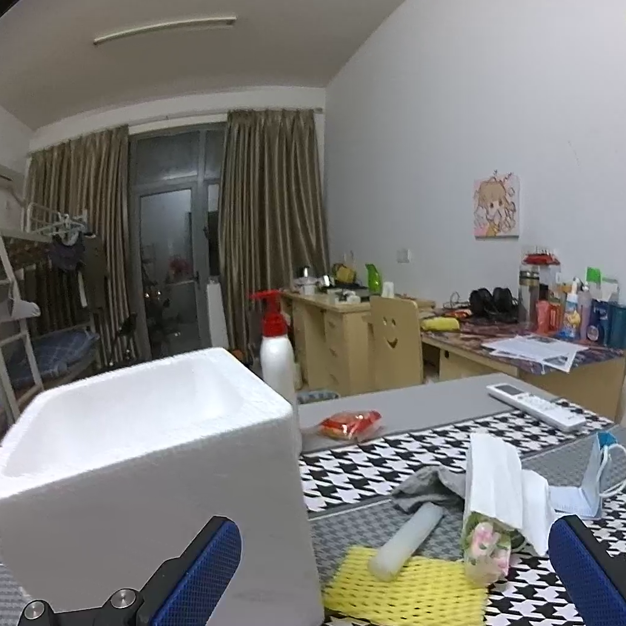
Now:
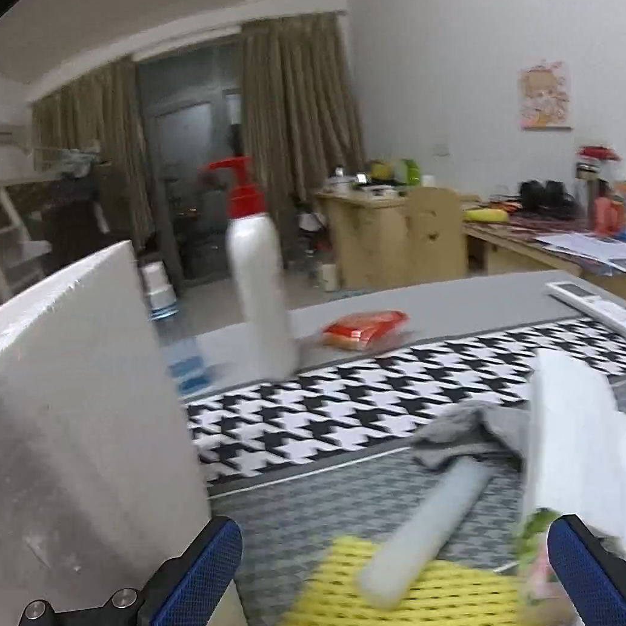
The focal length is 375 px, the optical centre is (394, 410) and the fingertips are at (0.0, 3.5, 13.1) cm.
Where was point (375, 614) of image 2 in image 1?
[379, 584]
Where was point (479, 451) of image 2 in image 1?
[436, 499]
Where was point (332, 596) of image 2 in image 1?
[352, 577]
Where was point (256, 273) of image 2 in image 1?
[284, 380]
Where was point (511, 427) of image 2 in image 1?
[456, 481]
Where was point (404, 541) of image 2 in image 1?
[392, 546]
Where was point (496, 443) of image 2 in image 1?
[446, 493]
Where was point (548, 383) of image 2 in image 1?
[474, 452]
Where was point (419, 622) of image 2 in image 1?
[406, 587]
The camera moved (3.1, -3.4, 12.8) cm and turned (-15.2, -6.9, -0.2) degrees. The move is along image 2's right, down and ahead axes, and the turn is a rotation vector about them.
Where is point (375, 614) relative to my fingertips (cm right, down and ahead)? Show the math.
In image 1: (379, 584)
Lens distortion: large, but it mostly cancels out here
With the camera's turn undone = (379, 584) rotated by (15.2, 6.9, 0.2) degrees = (423, 474)
Disparity in y = 474 - 614 = -140 px
Pixels from centre = 474 - 410 = 64 px
Depth = (focal length * move down - pixels from centre * move ahead) / disparity = (375 * (-3.4) - 64 * 12.8) / (-140) = (-1275 - 819.2) / (-140) = -2094.2 / (-140) = 15.0 cm
Right of the camera: about -0.8 cm
Down from the camera: about 9.1 cm
Offset = (right, down, depth) - fingertips = (-0.8, 9.1, 15.0) - (0.0, 3.5, 13.1) = (-0.8, 5.6, 1.9) cm
Between the fingers? no
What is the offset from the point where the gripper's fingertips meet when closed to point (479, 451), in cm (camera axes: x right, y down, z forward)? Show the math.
In image 1: (436, 499)
Lens distortion: small
With the camera's turn undone = (436, 499) rotated by (15.2, 6.9, 0.2) degrees = (481, 399)
Disparity in y = 399 - 451 = -52 px
Pixels from centre = 399 - 410 = -11 px
Depth = (focal length * move down - pixels from centre * move ahead) / disparity = (375 * (-3.4) - (-11) * 12.8) / (-52) = (-1275 - (-140.8)) / (-52) = -1134.2 / (-52) = 21.8 cm
Right of the camera = (x - centre x) * depth / focal length = (479 - 394) * 21.8 / 375 = 4.9 cm
Down from the camera = (y - centre y) * depth / focal length = (451 - 410) * 21.8 / 375 = 2.4 cm
Offset = (right, down, depth) - fingertips = (4.9, 2.4, 21.8) - (0.0, 3.5, 13.1) = (4.9, -1.1, 8.7) cm
Between the fingers? no
